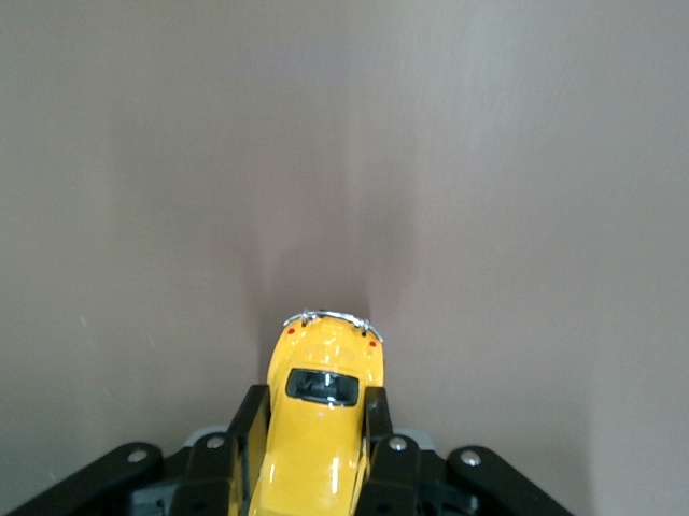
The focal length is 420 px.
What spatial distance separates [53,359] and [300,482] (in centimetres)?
15.1

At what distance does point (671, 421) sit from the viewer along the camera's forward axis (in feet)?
0.64

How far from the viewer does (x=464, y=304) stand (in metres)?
0.20

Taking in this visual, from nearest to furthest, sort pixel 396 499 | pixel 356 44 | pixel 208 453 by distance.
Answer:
pixel 396 499, pixel 208 453, pixel 356 44

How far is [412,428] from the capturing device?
0.20 meters

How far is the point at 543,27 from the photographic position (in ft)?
0.61

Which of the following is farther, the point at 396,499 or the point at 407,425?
the point at 407,425

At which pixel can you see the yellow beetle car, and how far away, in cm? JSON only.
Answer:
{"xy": [321, 414], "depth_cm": 14.6}

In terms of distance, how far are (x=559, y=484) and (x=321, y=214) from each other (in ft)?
0.57

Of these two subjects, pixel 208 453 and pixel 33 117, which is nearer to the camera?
pixel 208 453

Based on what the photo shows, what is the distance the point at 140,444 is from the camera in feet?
0.37

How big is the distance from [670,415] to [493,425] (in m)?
0.08

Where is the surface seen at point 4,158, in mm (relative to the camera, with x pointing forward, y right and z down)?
(202, -167, -49)

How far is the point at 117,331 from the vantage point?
0.20 meters

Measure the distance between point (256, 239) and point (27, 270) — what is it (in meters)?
0.12

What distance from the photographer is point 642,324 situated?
193 millimetres

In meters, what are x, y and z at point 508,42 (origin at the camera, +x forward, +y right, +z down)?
(0.188, 0.073, -0.099)

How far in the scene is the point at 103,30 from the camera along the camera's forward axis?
19.5cm
